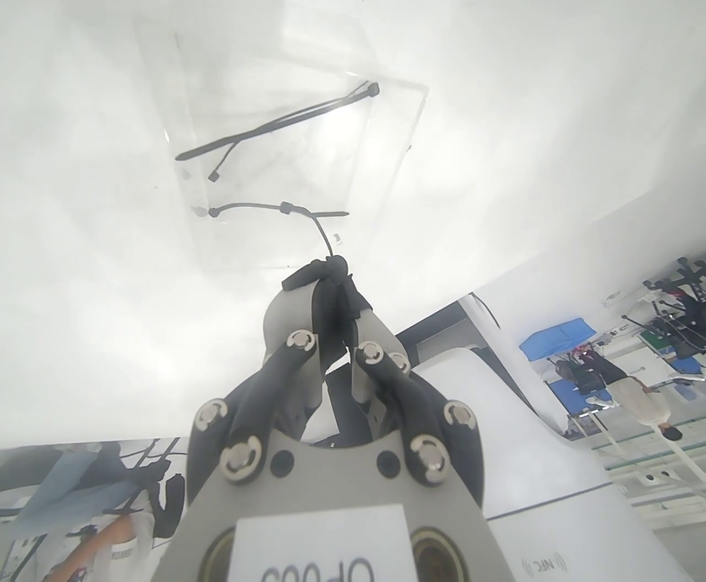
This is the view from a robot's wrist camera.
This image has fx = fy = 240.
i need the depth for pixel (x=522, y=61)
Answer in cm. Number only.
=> 13.3
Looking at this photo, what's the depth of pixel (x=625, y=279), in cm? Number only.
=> 243.4
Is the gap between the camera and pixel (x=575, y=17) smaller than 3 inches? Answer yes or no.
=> no
